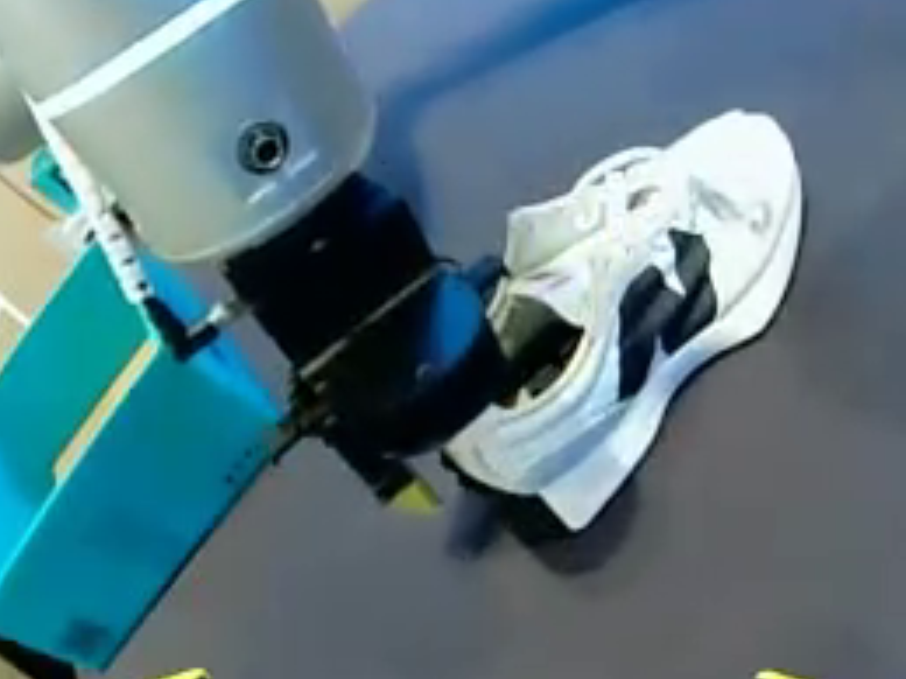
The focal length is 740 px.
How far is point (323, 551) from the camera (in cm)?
51.1
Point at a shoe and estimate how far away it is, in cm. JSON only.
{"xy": [652, 267], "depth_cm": 37.2}
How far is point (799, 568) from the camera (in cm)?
33.3
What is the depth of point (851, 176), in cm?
42.3
